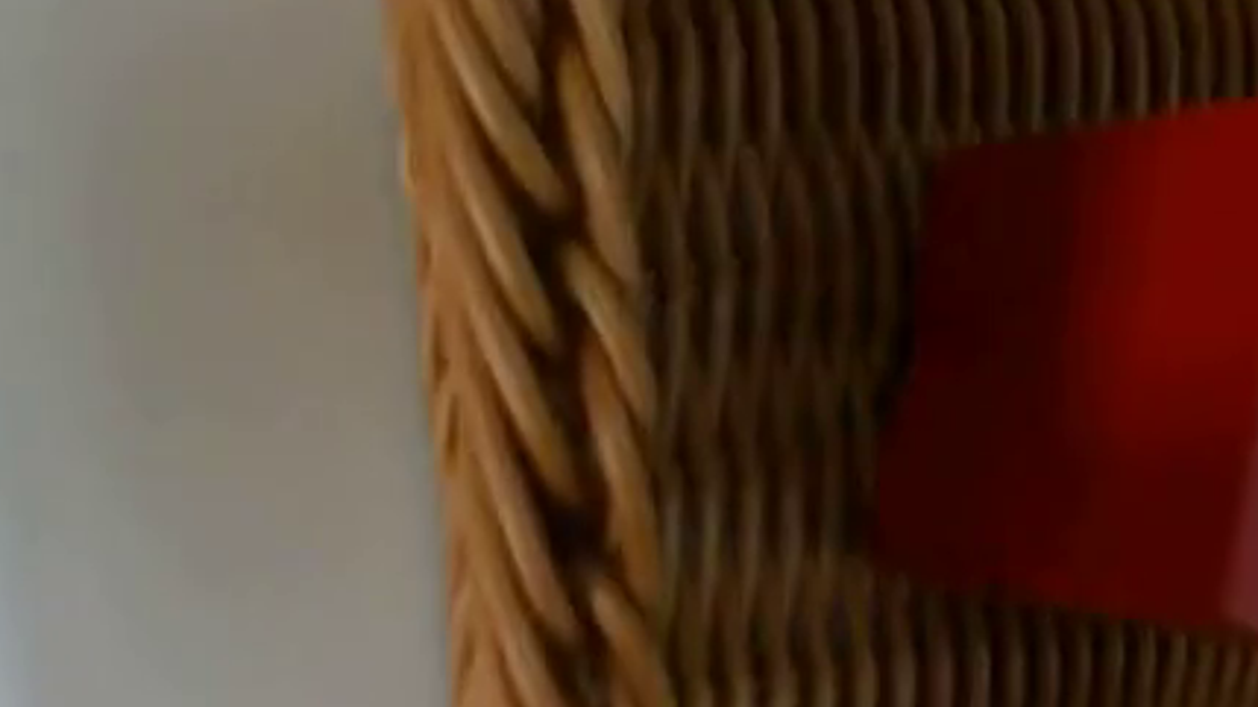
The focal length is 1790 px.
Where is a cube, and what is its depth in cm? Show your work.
Location: (1124, 423)
Edge pixels: (1114, 127), (1114, 614)
Apparent size = 614 − 127 = 487 px
Physical size ≈ 4.8 cm
Distance = focal length × physical size / apparent size = 1790 × 4.8 / 487 = 17.6 cm
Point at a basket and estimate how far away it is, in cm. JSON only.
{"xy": [705, 27], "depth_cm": 18.8}
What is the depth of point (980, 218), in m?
0.192
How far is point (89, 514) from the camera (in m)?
0.182
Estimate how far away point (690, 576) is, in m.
0.190
